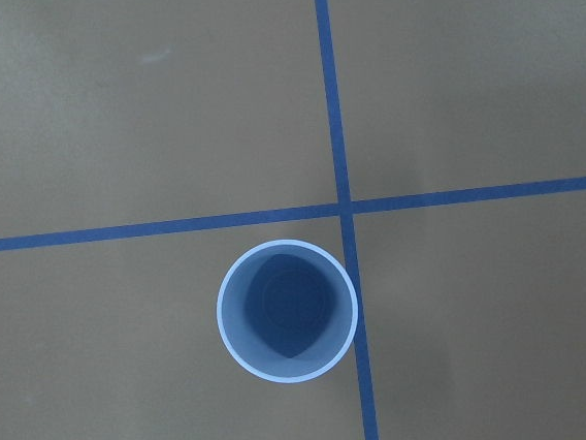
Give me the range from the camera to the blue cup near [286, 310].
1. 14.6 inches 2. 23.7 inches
1
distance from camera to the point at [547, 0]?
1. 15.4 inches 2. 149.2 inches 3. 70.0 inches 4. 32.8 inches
1
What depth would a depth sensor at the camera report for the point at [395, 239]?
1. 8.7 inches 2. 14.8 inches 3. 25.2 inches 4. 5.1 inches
2
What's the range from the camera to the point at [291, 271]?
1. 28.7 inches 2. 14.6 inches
2
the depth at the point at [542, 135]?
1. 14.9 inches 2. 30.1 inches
1
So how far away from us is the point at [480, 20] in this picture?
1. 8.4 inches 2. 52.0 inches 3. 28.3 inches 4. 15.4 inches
4
